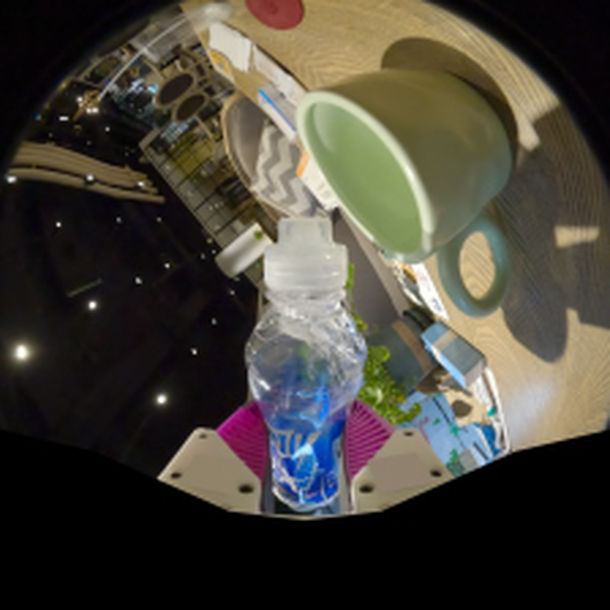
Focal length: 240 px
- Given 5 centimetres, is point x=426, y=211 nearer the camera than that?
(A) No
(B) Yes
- (A) No
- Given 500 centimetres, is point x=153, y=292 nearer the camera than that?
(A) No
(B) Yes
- (B) Yes
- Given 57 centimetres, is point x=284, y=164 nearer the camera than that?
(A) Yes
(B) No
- (B) No
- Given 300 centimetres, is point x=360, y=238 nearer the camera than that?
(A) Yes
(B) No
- (A) Yes
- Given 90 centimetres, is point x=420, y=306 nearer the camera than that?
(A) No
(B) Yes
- (B) Yes
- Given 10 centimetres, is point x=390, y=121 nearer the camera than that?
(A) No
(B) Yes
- (B) Yes
